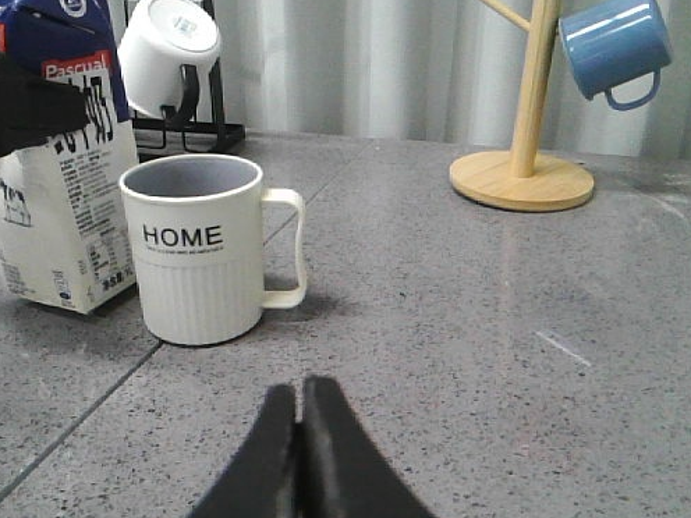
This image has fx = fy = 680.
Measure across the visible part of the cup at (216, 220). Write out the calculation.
True size: about 11.5 cm
Edges: (204, 153), (237, 335)
Apparent size = sqrt((237 - 204)^2 + (335 - 153)^2) = 185 px
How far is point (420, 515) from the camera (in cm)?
7.5
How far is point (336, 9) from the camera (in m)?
0.779
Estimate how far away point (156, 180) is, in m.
0.419
